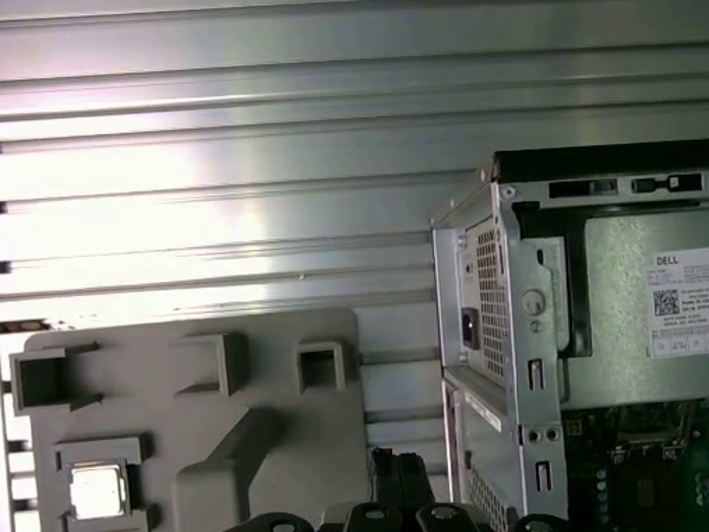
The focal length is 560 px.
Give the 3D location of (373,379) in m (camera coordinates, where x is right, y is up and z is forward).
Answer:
(0.013, -0.076, 0.369)

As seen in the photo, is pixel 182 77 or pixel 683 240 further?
pixel 182 77

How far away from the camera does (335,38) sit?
382mm

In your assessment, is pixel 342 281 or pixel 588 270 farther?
pixel 342 281

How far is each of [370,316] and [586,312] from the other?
0.606ft

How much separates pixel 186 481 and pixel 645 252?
208 millimetres

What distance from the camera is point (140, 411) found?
36.2 centimetres

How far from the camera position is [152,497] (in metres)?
0.358

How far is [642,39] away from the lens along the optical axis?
14.99 inches

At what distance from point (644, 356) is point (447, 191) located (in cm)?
19.0

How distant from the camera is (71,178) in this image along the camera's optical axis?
0.378 m

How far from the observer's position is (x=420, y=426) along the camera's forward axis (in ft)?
1.204

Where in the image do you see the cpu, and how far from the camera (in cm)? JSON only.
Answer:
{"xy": [98, 490], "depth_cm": 34.7}

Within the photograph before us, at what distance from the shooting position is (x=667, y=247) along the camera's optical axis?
0.217m

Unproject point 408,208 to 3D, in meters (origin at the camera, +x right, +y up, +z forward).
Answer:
(0.036, 0.038, 0.376)

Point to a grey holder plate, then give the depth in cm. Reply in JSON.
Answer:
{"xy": [253, 373], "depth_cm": 36.5}

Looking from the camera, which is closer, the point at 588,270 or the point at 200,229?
the point at 588,270

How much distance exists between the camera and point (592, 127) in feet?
1.239

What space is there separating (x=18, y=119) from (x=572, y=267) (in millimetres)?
366
